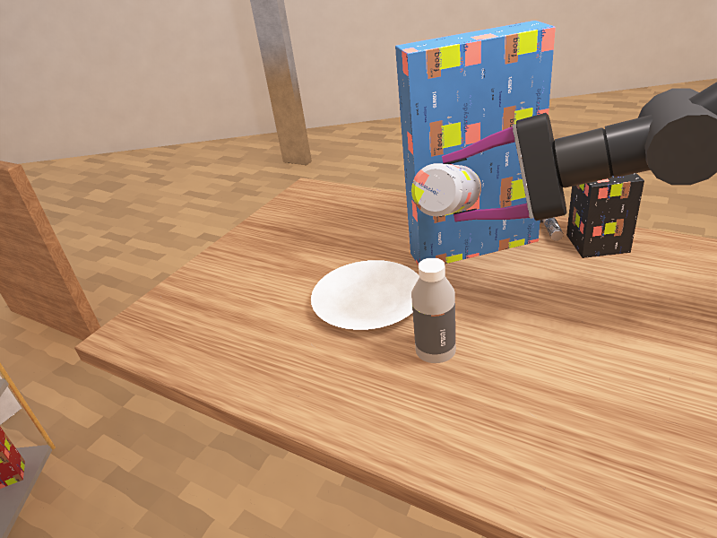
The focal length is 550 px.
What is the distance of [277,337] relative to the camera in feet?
2.51

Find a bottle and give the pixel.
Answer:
(434, 313)

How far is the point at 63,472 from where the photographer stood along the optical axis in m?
1.62

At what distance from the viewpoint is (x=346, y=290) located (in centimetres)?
82.9

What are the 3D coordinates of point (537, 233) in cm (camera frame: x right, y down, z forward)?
(28.3, -5.6, 87.6)

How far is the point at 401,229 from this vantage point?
3.167ft

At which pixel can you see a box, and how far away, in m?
[604,215], 0.794 m

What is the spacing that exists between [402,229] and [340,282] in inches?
7.36

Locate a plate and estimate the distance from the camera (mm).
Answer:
[365, 295], 814 mm

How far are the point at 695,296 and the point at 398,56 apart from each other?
505mm

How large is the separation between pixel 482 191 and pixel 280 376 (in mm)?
391

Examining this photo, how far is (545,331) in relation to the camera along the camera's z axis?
713mm

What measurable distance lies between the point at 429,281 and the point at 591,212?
0.31m

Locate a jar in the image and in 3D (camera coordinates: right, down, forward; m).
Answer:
[445, 189], at (0.100, -0.091, 0.632)

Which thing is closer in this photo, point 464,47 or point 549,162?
point 549,162

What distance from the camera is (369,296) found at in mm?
811

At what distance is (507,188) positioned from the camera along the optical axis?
2.682ft

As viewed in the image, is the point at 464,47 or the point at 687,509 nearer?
the point at 687,509

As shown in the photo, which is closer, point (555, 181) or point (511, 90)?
point (555, 181)

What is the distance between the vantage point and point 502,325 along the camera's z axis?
0.73 m

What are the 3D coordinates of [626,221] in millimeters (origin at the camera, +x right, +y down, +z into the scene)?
(387, -69, 801)
